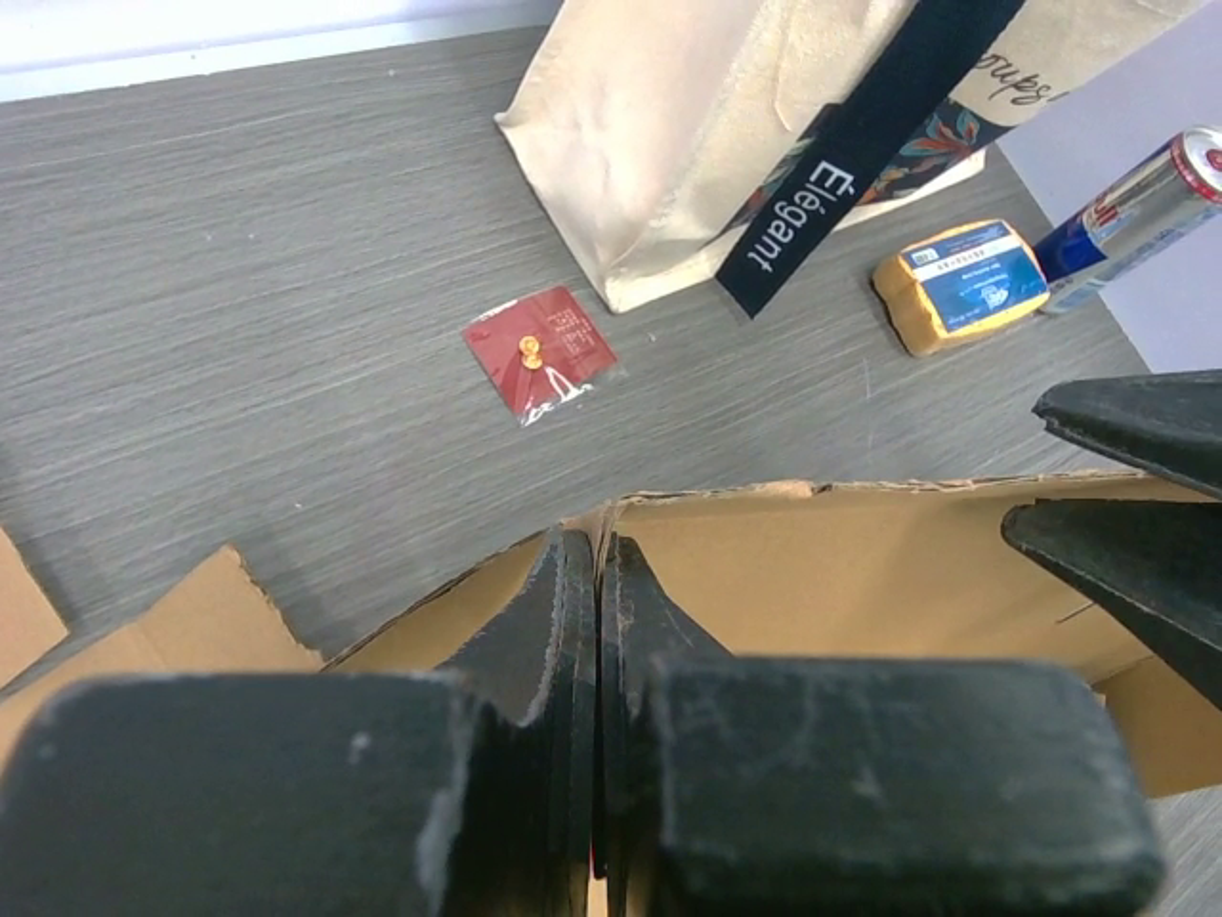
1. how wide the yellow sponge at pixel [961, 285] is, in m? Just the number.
0.072
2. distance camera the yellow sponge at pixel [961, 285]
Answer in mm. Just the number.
481
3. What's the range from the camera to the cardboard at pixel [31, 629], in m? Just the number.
0.295
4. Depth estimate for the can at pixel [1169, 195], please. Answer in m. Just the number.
0.437
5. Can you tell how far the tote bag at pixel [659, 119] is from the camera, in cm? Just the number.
37.5
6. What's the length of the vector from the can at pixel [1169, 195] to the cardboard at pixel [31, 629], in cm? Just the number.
61.9
